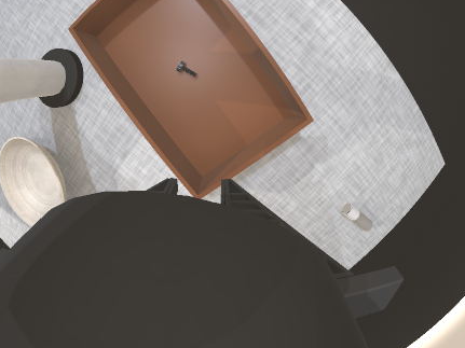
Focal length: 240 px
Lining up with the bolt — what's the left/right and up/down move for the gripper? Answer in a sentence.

Move 0.036 metres left and 0.059 metres up to align with the bolt.

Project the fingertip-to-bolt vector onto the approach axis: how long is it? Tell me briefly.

Still 0.200 metres.

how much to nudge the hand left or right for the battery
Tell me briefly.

0.229 metres right or so.

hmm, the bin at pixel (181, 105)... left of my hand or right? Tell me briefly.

Left for the bin.

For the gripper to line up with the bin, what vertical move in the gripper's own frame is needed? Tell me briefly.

0.013 metres up.

